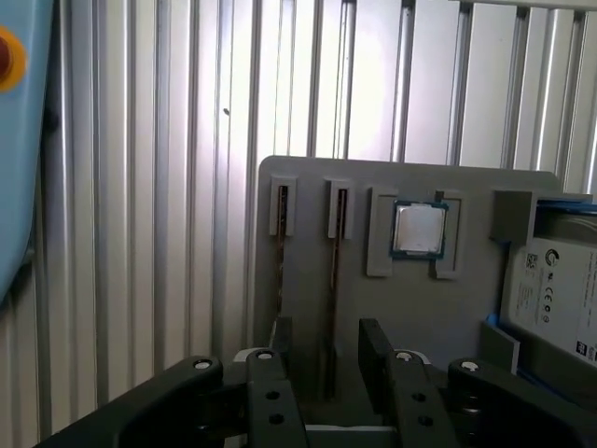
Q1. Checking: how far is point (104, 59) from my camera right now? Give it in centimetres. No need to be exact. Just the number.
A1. 23

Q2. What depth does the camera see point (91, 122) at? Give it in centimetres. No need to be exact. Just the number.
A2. 24

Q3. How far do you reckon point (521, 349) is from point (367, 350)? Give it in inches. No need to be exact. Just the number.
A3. 6

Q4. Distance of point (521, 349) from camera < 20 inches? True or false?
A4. true

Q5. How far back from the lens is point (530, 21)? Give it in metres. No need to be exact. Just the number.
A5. 0.24

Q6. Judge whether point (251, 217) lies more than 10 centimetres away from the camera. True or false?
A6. true

